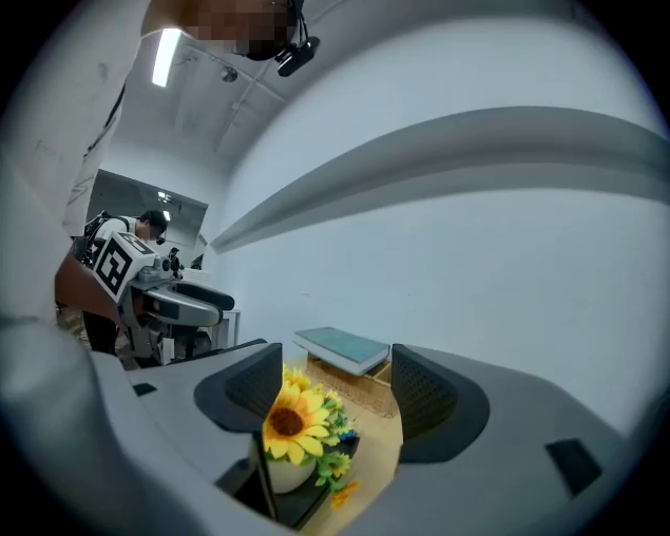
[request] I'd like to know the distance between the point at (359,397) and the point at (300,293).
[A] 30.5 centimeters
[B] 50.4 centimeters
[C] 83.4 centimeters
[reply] [B]
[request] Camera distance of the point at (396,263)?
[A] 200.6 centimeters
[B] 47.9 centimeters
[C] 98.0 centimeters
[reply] [B]
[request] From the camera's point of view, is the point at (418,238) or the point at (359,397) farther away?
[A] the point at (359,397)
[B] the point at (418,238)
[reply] [B]
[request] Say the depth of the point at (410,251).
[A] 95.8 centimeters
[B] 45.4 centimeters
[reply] [B]
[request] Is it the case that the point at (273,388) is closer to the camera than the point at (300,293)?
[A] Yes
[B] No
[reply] [A]
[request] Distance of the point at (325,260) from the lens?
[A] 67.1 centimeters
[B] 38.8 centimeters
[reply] [A]
